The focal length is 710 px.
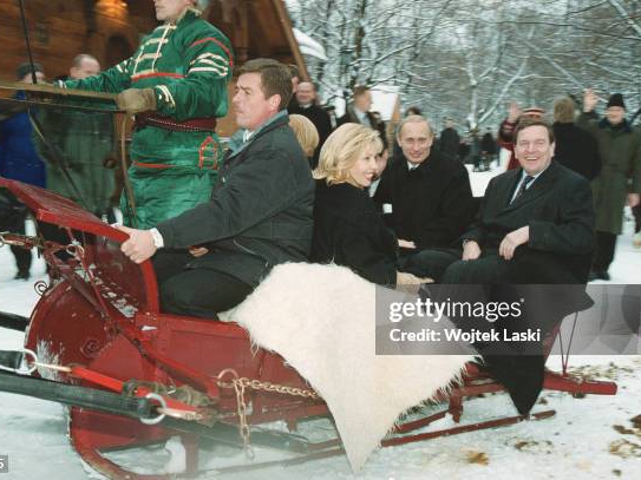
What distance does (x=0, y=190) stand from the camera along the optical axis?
3057 mm

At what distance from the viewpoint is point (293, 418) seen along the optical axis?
2.65 m

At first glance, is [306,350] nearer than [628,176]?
Yes

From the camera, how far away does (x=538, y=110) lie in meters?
5.62

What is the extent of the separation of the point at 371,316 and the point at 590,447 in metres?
1.17

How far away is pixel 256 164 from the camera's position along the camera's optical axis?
257 centimetres

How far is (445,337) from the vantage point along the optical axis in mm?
2792

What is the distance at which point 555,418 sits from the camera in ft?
10.9

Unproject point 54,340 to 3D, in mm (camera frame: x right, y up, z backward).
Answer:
(-1036, -391, -2775)

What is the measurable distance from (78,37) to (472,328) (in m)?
2.17

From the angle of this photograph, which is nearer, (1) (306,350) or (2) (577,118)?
(1) (306,350)

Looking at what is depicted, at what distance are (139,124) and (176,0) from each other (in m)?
0.55

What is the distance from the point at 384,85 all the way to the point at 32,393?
19.0 metres

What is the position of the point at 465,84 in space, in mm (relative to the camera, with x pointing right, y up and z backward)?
(6948, 7458, -34320)

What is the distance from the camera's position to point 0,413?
3220mm

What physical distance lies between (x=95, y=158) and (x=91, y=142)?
0.07 meters

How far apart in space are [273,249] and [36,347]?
984mm

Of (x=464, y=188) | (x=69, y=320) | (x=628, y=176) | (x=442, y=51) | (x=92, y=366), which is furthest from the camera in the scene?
(x=442, y=51)

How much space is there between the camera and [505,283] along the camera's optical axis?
123 inches

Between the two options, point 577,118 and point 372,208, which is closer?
point 372,208

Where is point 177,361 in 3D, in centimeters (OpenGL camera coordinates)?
(-48, -41, -242)

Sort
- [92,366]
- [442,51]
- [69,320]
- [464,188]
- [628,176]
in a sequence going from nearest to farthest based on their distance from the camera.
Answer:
1. [92,366]
2. [69,320]
3. [464,188]
4. [628,176]
5. [442,51]

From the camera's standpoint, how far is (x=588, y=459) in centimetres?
289
